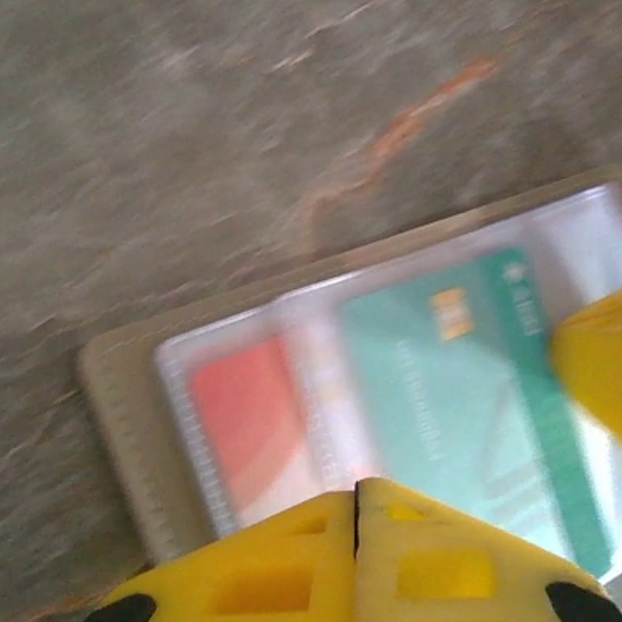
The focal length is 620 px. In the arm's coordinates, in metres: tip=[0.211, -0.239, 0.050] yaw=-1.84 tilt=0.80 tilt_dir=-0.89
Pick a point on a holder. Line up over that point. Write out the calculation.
Holder: pixel (122, 396)
Spot straight below the gripper: (286, 489)
Offset right in the image ≈ -0.029 m
Offset up in the image ≈ 0.018 m
Image right, in the arm's axes = (cos(yaw), sin(yaw)) = (cos(-1.84), sin(-1.84)) = (-0.266, -0.964)
Image up, in the arm's axes = (-sin(yaw), cos(yaw)) = (0.964, -0.266)
Move = offset right × image right + offset up × image up = -0.029 × (-0.266, -0.964) + 0.018 × (0.964, -0.266) = (0.025, 0.023) m
Target = tip + move = (0.211, -0.239) + (0.025, 0.023) = (0.236, -0.216) m
Distance to move = √(0.025² + 0.023²) = 0.034 m
Already lined up (within 0.02 m)? 0.034 ≥ 0.02, so no
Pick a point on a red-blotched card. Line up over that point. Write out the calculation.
Red-blotched card: pixel (242, 410)
Spot straight below the gripper: (286, 489)
Offset right in the image ≈ -0.008 m
Offset up in the image ≈ 0.015 m
Image right, in the arm's axes = (cos(yaw), sin(yaw)) = (cos(-1.84), sin(-1.84)) = (-0.266, -0.964)
Image up, in the arm's axes = (-sin(yaw), cos(yaw)) = (0.964, -0.266)
Move = offset right × image right + offset up × image up = -0.008 × (-0.266, -0.964) + 0.015 × (0.964, -0.266) = (0.017, 0.004) m
Target = tip + move = (0.211, -0.239) + (0.017, 0.004) = (0.228, -0.235) m
Distance to move = √(0.017² + 0.004²) = 0.017 m
Already lined up (within 0.02 m)? 0.017 < 0.02, so yes
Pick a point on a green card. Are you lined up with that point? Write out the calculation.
Green card: pixel (447, 410)
Spot straight below the gripper: (286, 489)
Offset right in the image ≈ 0.037 m
Offset up in the image ≈ 0.014 m
Image right, in the arm's axes = (cos(yaw), sin(yaw)) = (cos(-1.84), sin(-1.84)) = (-0.266, -0.964)
Image up, in the arm's axes = (-sin(yaw), cos(yaw)) = (0.964, -0.266)
Move = offset right × image right + offset up × image up = 0.037 × (-0.266, -0.964) + 0.014 × (0.964, -0.266) = (0.004, -0.039) m
Target = tip + move = (0.211, -0.239) + (0.004, -0.039) = (0.215, -0.278) m
Distance to move = √(0.004² + (-0.039)²) = 0.039 m
Lined up (within 0.02 m)? 0.039 ≥ 0.02, so no
